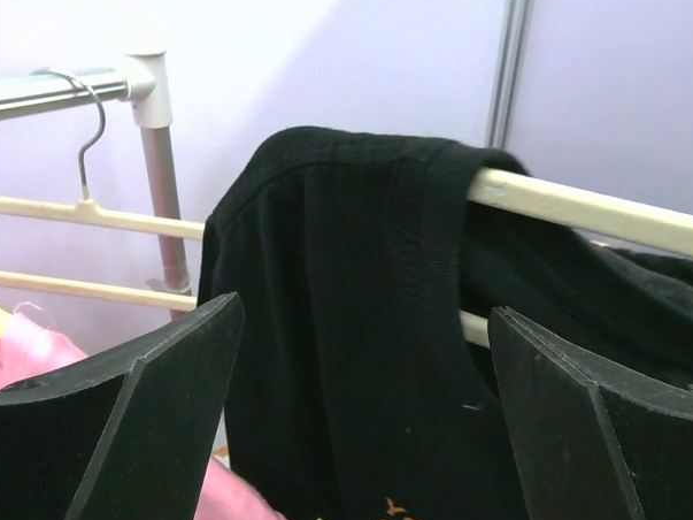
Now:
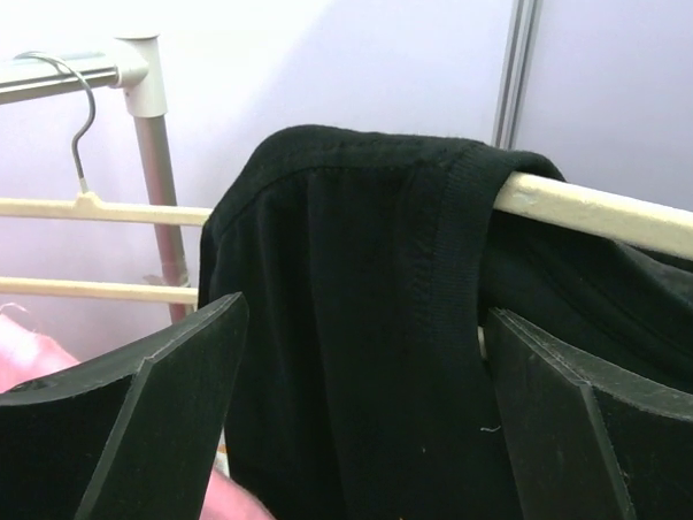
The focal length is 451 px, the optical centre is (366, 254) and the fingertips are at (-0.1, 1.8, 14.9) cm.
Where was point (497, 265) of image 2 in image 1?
[474, 252]
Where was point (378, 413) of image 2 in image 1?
[369, 398]
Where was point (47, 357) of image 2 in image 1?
[61, 352]
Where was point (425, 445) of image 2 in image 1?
[410, 426]
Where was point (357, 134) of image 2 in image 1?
[349, 134]
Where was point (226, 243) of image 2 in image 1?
[230, 235]
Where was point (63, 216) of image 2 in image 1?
[63, 219]
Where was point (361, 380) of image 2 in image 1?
[353, 368]
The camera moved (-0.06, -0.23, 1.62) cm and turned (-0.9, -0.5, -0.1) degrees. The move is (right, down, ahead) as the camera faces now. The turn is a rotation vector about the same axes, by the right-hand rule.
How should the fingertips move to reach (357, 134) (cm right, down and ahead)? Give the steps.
In image 1: (349, 134)
Lens distortion: small
Corrected for the turn = (349, 134) rotated by (0.9, 0.5, 0.1) degrees = (353, 126)
Disparity in y = 126 - 134 = -8 px, too small to triangulate
Estimated depth: about 14.5 cm
Right of the camera = (x - centre x) * depth / focal length = (357 - 366) * 14.5 / 451 = -0.3 cm
Down from the camera = (y - centre y) * depth / focal length = (134 - 254) * 14.5 / 451 = -3.9 cm
From the fingertips = (right, down, depth) - fingertips = (-0.3, -3.9, 14.5) - (-0.1, 1.8, 14.9) = (-0.2, -5.7, -0.4) cm
Would the fingertips close on that exact spot? no
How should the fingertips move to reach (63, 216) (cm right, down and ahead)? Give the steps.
In image 1: (63, 219)
Lens distortion: small
Corrected for the turn = (63, 219) rotated by (0.9, 0.5, 0.1) degrees = (68, 212)
Disparity in x = 68 - 63 = 5 px, too small to triangulate
Estimated depth: about 27.9 cm
Right of the camera: about -19.0 cm
Down from the camera: about -2.4 cm
From the fingertips = (right, down, depth) - fingertips = (-19.0, -2.4, 27.9) - (-0.1, 1.8, 14.9) = (-18.9, -4.2, 13.0) cm
Would the fingertips close on that exact spot? no
